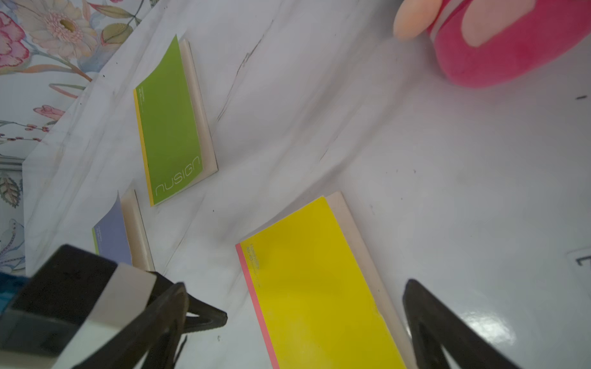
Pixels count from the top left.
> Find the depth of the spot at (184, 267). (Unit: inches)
It's about 12.4in away.
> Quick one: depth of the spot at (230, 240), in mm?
That's 280mm.
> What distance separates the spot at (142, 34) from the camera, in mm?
Its depth is about 397mm.
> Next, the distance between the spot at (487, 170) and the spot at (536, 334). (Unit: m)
0.114m
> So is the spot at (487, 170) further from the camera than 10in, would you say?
No.
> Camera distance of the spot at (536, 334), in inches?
Roughly 6.3in.
